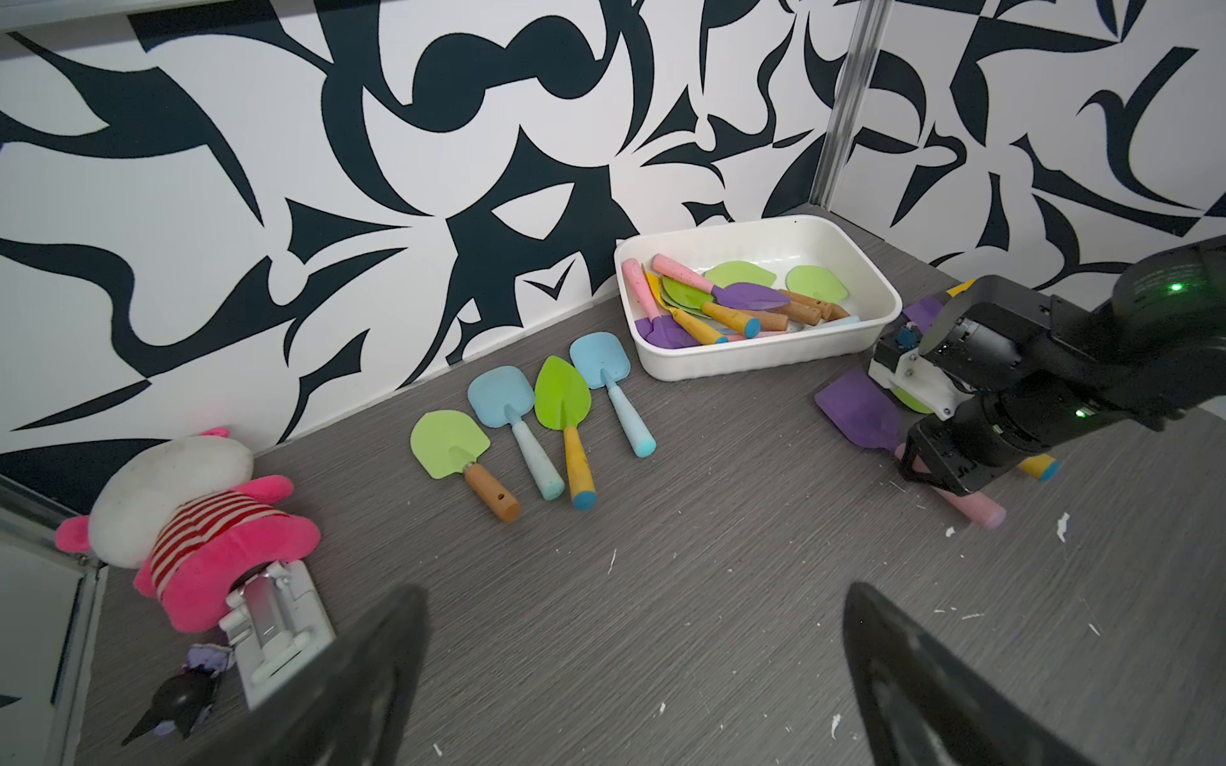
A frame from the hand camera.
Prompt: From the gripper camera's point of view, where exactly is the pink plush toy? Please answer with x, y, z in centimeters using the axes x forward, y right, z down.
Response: [37.3, -38.4, 12.6]

